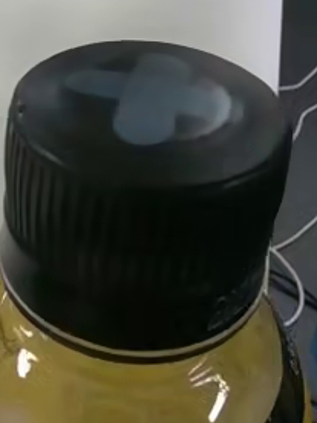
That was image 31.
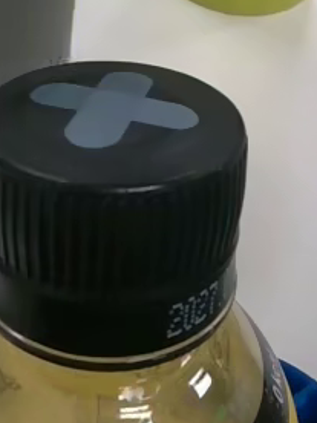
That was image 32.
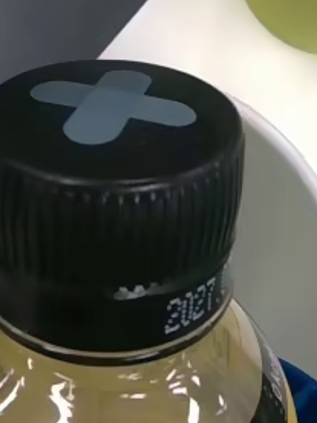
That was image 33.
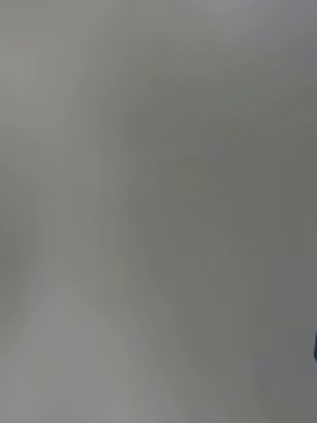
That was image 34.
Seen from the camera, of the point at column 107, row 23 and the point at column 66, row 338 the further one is the point at column 107, row 23.
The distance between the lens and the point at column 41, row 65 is 51.7 cm.
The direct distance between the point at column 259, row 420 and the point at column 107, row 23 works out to 35.3 cm.
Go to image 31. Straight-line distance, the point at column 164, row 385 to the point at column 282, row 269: 132.1 cm.
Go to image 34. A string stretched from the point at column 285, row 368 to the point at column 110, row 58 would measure 28.9 cm.
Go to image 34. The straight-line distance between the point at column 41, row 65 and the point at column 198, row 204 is 18.7 cm.
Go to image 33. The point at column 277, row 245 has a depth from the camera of 30.7 cm.
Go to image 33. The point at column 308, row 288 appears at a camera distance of 28.8 cm.
